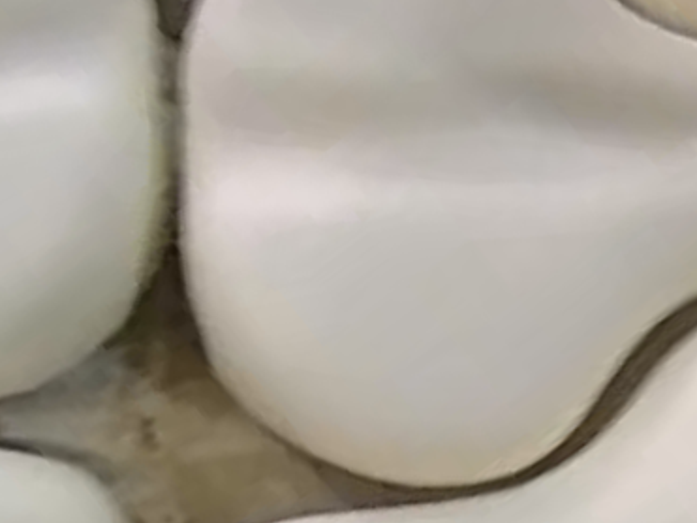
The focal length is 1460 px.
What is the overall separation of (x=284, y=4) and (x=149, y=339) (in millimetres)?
118

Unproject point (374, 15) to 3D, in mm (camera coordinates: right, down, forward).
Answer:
(8, -73, 446)

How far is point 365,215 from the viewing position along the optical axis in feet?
1.403

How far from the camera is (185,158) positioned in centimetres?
44.3

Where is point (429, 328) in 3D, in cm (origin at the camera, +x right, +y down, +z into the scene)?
(2.4, 2.0, 43.5)

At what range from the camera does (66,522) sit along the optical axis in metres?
0.439

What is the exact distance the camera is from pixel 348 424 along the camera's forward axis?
43.4cm

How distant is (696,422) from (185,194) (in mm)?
164

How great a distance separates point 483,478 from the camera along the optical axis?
0.442 m

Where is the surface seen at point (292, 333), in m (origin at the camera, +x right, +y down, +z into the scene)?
(-0.017, 0.021, 0.427)

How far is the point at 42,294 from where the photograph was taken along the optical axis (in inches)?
17.37

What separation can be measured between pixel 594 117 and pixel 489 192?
39 millimetres

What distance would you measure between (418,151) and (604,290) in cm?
7.1

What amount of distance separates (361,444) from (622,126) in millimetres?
123

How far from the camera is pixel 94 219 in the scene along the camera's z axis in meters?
0.442

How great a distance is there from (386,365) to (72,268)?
0.100 metres

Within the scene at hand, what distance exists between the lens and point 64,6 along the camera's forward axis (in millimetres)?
448

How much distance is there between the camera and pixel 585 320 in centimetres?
44.4
